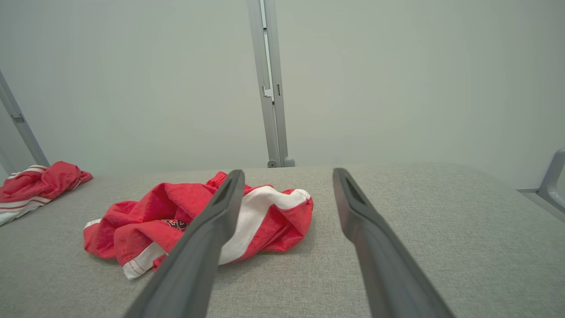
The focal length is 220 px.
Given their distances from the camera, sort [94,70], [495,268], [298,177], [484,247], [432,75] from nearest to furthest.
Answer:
[495,268] < [484,247] < [298,177] < [432,75] < [94,70]

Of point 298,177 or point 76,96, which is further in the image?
point 76,96

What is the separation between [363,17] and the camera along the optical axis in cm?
62.0

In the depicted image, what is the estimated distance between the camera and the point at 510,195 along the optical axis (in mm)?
338

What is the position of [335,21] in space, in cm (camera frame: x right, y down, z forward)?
(15.3, -39.4, 63.1)

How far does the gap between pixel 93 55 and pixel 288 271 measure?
3.019ft

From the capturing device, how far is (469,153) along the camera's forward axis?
0.754m

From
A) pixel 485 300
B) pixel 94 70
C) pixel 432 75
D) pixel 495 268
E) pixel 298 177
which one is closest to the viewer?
pixel 485 300

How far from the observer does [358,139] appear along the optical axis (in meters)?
0.770

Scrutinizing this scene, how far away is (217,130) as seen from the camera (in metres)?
0.794

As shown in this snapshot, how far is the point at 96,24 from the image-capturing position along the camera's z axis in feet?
2.207

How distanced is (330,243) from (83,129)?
3.332ft

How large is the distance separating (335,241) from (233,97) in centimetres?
60.7

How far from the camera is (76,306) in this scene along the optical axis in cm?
22.5

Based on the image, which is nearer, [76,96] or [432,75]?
[432,75]

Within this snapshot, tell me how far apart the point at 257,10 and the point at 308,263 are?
676 millimetres

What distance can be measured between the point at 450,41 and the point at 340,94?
1.093ft

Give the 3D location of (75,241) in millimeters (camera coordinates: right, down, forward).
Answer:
(-304, 122, 313)

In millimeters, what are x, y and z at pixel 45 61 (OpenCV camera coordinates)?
(-832, -341, 728)

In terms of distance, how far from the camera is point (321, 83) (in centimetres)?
70.5

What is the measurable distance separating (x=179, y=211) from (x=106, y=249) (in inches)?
3.86

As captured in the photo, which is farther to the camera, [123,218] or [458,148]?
[458,148]

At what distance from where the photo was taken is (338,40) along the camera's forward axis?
25.62 inches
